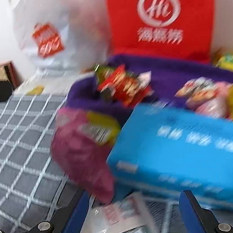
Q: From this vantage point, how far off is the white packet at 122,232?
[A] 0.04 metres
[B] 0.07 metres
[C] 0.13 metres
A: [C]
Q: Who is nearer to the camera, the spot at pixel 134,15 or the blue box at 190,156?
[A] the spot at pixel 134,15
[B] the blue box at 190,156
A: [B]
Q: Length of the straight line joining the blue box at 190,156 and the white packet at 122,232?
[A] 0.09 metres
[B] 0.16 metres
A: [A]
